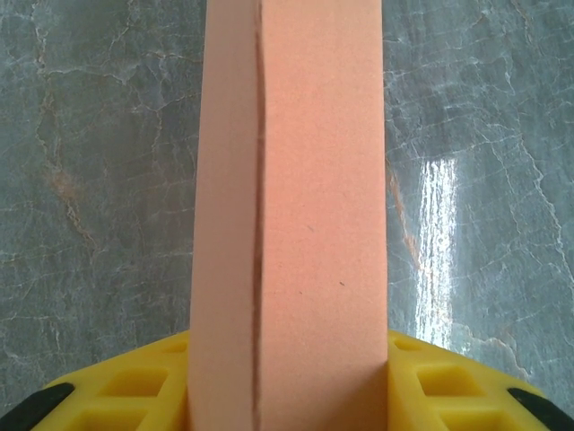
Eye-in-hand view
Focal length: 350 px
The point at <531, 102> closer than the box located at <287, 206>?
nope
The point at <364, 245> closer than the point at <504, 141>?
yep
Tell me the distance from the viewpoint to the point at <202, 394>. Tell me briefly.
I'd estimate 61 millimeters.
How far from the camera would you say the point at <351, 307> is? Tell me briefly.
About 64 millimeters.
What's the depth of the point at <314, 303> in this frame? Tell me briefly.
Close to 62 millimeters.
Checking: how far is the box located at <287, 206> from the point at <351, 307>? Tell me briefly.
I get 22 millimeters.
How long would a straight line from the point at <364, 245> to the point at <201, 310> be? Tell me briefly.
Just about 33 millimeters.
